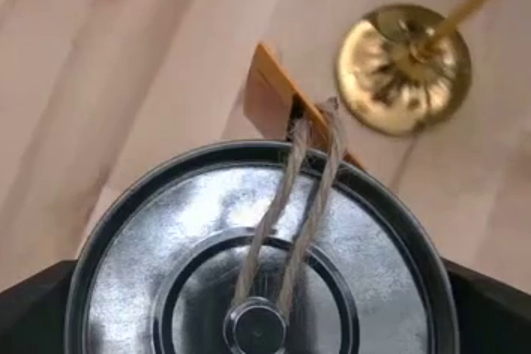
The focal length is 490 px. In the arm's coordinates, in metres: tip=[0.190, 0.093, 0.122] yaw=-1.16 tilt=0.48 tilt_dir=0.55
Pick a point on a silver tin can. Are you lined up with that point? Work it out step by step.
Silver tin can: pixel (261, 315)
Going straight down, the gripper lands at: (251, 281)
Gap right in the picture ≈ 0.001 m
Gap up in the picture ≈ -0.006 m
Picture right, in the arm's axes = (cos(yaw), sin(yaw)) = (cos(-1.16), sin(-1.16)) = (0.399, -0.917)
Picture up, in the arm's axes = (-sin(yaw), cos(yaw)) = (0.917, 0.399)
Move = gap right × picture right + gap up × picture up = 0.001 × (0.399, -0.917) + (-0.006) × (0.917, 0.399) = (-0.005, -0.003) m
Goal = tip + move = (0.190, 0.093) + (-0.005, -0.003) = (0.185, 0.090) m
Length of the move = √((-0.005)² + (-0.003)²) = 0.006 m
Lined up (within 0.02 m)? 0.006 < 0.02, so yes
